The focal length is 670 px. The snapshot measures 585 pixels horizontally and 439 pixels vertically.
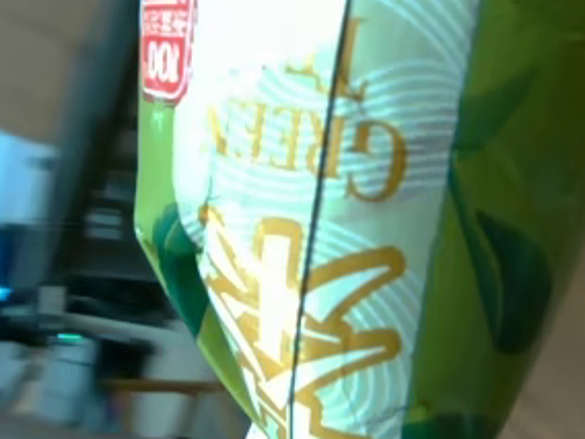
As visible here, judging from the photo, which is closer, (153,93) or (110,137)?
(153,93)

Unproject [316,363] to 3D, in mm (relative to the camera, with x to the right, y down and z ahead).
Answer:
(2, 14, 65)

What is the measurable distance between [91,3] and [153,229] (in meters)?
0.75

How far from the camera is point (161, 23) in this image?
0.239 feet

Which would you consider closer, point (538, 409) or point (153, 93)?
point (153, 93)

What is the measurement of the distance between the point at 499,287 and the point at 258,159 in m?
0.03

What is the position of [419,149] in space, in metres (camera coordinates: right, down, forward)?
(0.011, -0.006, 0.060)

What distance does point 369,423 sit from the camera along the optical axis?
64 millimetres

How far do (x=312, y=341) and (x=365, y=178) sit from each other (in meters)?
0.02

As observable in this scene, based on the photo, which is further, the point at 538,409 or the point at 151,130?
the point at 538,409

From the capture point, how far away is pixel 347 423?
0.06 m

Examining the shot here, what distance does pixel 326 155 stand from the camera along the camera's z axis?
0.202 ft

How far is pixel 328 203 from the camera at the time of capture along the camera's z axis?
62 millimetres

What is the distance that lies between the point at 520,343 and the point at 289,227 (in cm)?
2.6

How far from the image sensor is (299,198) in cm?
6.3

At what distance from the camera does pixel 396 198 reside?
61 millimetres

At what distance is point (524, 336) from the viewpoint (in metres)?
0.07

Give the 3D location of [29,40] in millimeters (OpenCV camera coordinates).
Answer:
(-284, -195, 762)

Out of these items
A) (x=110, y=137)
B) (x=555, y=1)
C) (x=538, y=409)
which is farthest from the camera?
(x=110, y=137)

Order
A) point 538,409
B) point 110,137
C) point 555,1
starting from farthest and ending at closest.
point 110,137
point 538,409
point 555,1

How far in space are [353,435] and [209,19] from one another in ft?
0.14

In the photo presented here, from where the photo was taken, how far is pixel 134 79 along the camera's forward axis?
0.52 metres
